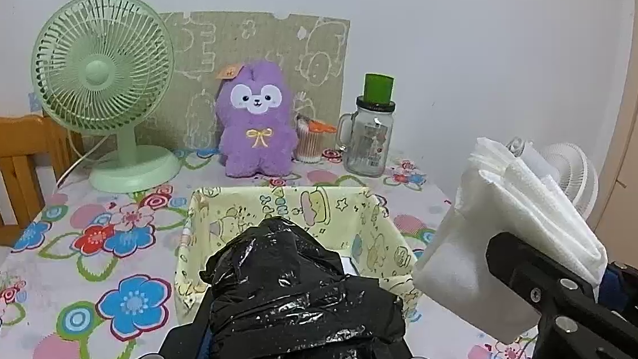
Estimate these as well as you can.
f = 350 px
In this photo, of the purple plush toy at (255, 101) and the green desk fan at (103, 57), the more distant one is the purple plush toy.
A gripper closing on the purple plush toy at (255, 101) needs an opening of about 11.9 centimeters.
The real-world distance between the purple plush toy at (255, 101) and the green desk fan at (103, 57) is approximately 27.6 centimeters.
